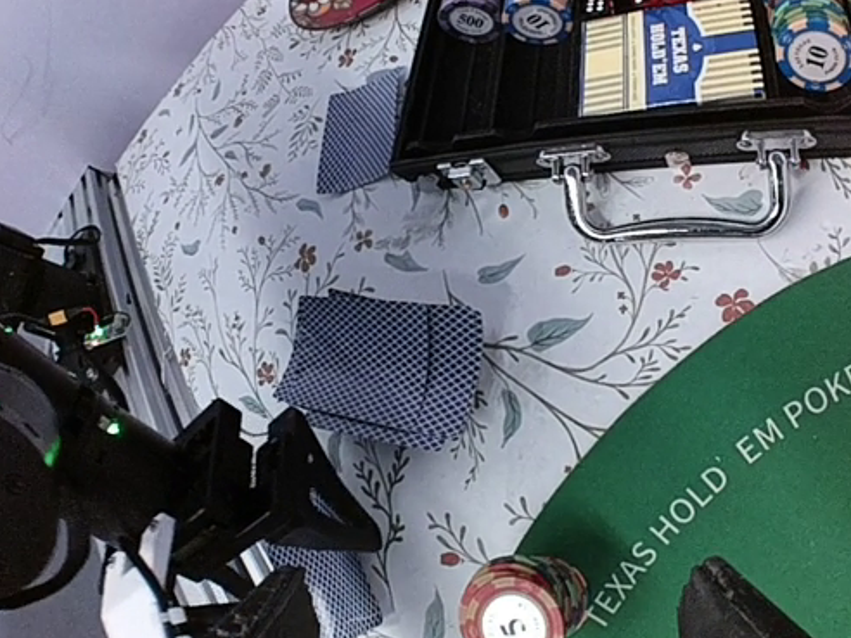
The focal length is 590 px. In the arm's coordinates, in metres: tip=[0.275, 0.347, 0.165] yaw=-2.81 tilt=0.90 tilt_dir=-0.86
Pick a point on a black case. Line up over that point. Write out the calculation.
Black case: at (497, 102)
Going straight down, the gripper lands at: (654, 541)
Gap right in the image ≈ -0.055 m
Gap up in the image ≈ 0.221 m
Image right, in the arm's axes = (cos(yaw), sin(yaw)) = (cos(-2.81), sin(-2.81)) = (-0.946, -0.326)
Image up, in the arm's axes = (-sin(yaw), cos(yaw)) = (0.326, -0.946)
Move = gap right × image right + gap up × image up = -0.055 × (-0.946, -0.326) + 0.221 × (0.326, -0.946) = (0.124, -0.191) m
New position = tip + move = (0.275, 0.347) + (0.124, -0.191) = (0.399, 0.156) m
Distance to move = √(0.124² + (-0.191)²) = 0.228 m
Lined up already (within 0.02 m)? 0.228 ≥ 0.02, so no
